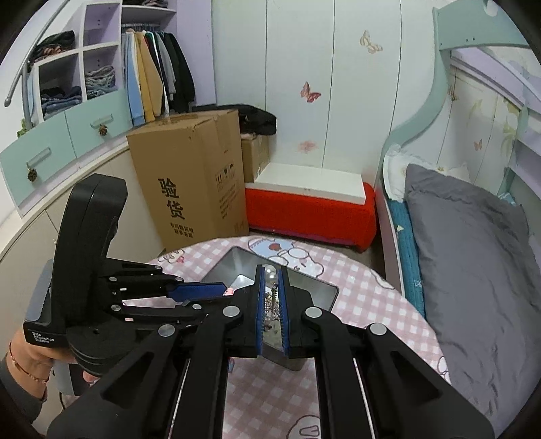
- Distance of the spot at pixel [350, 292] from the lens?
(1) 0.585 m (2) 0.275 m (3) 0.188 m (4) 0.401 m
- 2
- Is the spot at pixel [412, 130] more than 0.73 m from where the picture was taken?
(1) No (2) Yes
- 2
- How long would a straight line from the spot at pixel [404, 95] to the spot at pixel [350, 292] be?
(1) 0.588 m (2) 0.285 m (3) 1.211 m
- 3
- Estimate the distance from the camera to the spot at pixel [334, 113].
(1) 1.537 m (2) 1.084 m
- 2
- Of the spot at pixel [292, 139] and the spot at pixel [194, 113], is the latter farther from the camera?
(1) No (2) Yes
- 1
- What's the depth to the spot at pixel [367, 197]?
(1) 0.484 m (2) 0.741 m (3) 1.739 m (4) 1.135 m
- 4
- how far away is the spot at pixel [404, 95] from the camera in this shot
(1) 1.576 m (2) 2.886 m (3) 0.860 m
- 3
